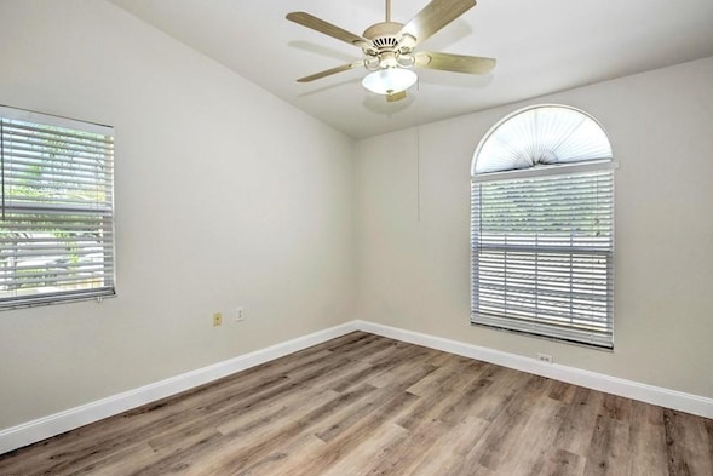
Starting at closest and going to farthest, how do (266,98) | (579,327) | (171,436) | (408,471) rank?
(408,471) < (171,436) < (579,327) < (266,98)

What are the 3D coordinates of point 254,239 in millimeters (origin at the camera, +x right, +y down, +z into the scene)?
(-1000, 12, 3492)

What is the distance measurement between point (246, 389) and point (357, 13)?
2.98m

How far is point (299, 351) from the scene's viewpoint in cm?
383

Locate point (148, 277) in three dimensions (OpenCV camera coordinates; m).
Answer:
(-1.62, 0.31, 2.78)

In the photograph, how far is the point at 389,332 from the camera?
4.29 meters

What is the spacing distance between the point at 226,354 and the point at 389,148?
284 centimetres

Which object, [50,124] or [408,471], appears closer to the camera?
[408,471]

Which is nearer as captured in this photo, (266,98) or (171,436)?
(171,436)

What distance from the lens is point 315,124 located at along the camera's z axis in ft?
13.3

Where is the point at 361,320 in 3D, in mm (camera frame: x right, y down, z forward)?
(70, 1080, 4593)

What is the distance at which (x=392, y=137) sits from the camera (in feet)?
13.7

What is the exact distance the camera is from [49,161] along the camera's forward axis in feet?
7.67

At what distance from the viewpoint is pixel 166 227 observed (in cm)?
288

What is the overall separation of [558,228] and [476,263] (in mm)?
838

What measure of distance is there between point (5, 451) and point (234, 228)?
80.2 inches

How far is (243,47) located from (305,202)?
1620 millimetres

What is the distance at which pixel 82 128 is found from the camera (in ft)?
8.08

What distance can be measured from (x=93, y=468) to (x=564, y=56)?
4.00 metres

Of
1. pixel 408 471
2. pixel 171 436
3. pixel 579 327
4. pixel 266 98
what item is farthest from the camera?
pixel 266 98

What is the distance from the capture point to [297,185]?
388 centimetres

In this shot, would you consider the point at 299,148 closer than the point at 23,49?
No

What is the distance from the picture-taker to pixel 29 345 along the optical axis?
2.28 metres
